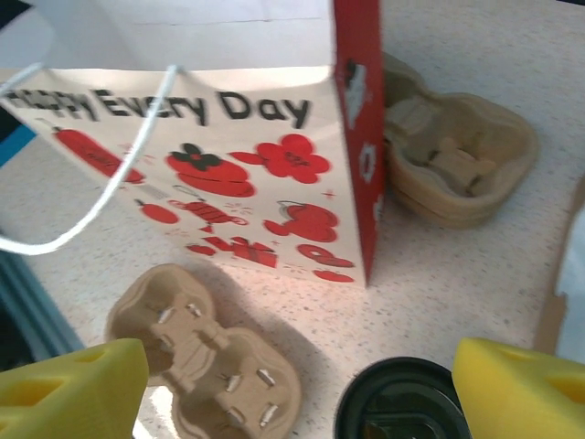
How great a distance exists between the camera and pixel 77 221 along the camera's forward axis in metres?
0.490

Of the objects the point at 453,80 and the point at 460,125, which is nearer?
the point at 460,125

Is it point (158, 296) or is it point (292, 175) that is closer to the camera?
point (292, 175)

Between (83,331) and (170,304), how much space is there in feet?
0.371

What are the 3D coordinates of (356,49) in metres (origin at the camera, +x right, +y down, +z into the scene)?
(0.033, -0.091, 0.186)

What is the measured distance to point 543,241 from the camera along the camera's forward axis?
0.336 m

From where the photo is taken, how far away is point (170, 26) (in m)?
0.256

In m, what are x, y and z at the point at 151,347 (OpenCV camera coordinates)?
(-0.148, 0.129, 0.369)

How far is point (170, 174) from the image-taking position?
9.25 inches

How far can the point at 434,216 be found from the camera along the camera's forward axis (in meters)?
0.312

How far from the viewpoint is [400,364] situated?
0.214m

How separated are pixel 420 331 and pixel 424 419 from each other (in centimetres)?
13.8

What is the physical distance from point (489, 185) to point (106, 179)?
303 mm

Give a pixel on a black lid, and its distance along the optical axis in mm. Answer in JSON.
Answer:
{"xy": [402, 406], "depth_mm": 200}

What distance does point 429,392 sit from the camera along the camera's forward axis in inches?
7.91

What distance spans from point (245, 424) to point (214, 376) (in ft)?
0.172

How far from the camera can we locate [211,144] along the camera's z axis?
0.623 ft

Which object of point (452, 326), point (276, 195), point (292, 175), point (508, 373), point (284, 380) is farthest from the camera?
point (452, 326)
